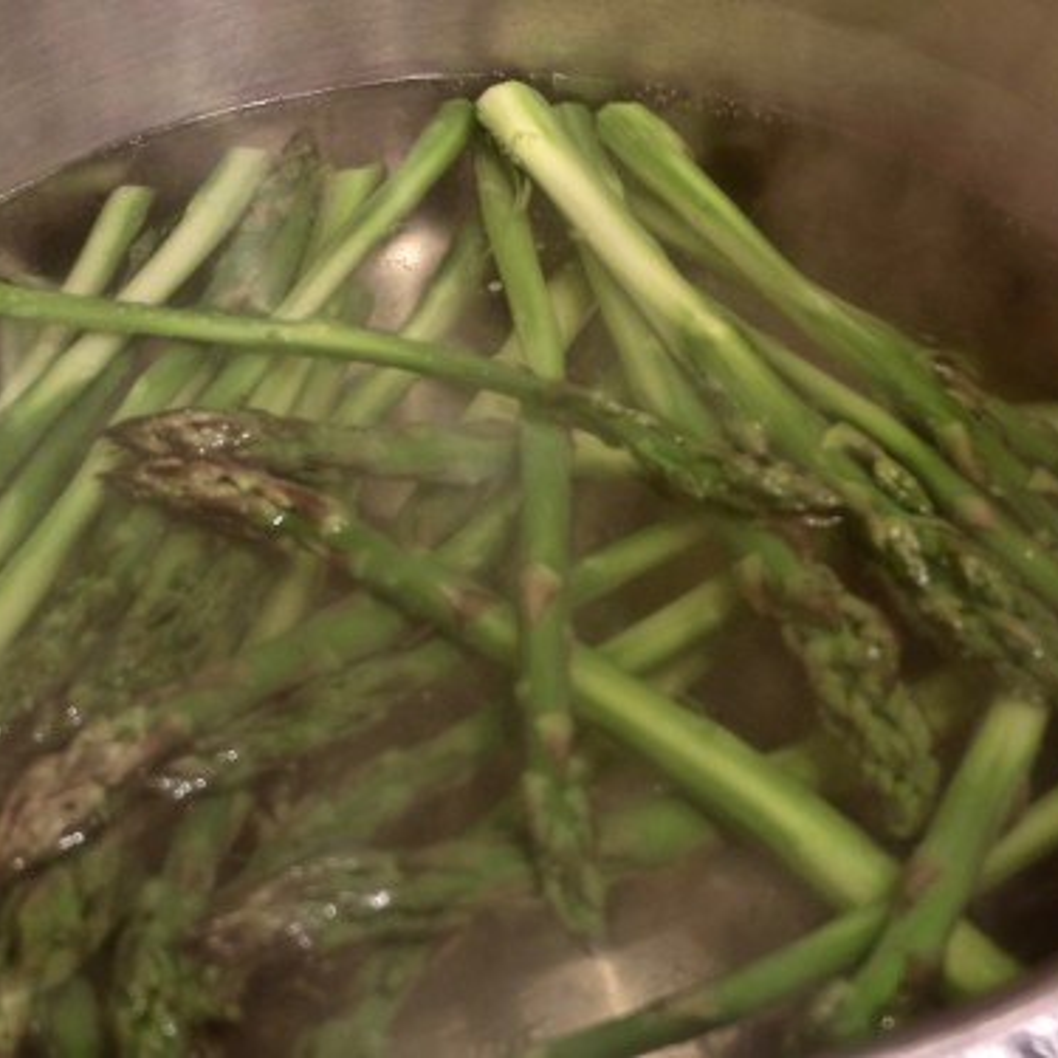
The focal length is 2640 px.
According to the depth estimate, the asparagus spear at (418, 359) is 47.8 centimeters from the camera.
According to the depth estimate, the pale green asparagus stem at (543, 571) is 44.2 centimeters from the camera.
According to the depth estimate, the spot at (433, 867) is 42.2 centimeters from the camera.
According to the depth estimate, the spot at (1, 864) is 42.2 centimeters from the camera.
